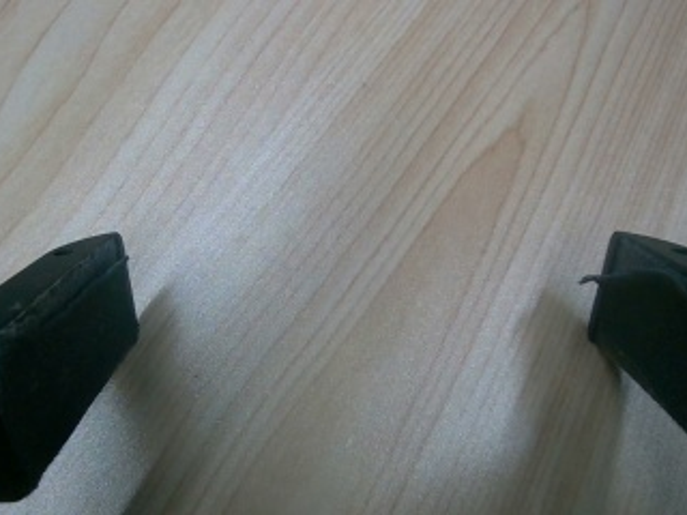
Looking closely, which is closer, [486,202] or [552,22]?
[486,202]

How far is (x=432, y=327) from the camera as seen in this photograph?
0.325 ft

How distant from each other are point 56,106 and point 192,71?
1.39 inches

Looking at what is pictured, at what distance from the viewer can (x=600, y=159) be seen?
0.379 feet

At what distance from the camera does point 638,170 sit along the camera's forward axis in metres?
0.115

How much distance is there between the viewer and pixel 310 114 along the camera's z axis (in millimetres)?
118

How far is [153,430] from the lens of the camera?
8.9cm

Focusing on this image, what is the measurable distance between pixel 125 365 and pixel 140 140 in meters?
0.055

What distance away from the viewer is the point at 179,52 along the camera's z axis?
124 mm

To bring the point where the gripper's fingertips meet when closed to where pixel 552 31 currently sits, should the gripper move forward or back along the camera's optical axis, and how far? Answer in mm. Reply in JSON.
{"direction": "forward", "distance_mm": 19}

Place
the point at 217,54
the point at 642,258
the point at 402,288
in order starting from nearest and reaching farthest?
the point at 642,258 < the point at 402,288 < the point at 217,54

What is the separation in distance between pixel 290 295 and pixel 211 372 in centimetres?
2.3

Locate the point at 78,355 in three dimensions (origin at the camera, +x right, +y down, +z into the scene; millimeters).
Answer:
(-39, 14, 67)

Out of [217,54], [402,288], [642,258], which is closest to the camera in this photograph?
[642,258]

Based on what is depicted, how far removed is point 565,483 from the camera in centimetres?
8.9

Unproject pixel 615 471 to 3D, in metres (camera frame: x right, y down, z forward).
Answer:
(0.052, 0.041, 0.090)

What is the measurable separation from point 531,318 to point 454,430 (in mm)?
29

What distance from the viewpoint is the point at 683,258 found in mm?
73

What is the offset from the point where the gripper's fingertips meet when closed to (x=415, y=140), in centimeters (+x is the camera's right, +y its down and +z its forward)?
(1.1, -3.1, 0.4)

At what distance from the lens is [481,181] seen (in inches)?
4.42

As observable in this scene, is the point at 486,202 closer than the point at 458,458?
No

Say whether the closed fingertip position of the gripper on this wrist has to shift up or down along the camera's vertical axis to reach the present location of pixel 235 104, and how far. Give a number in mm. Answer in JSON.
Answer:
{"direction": "up", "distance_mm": 41}

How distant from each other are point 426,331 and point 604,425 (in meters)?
0.039

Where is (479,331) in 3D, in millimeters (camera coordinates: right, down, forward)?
(29, 16, 99)

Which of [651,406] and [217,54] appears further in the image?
[217,54]

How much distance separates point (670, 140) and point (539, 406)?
0.252ft

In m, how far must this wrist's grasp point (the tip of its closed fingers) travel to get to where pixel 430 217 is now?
0.018
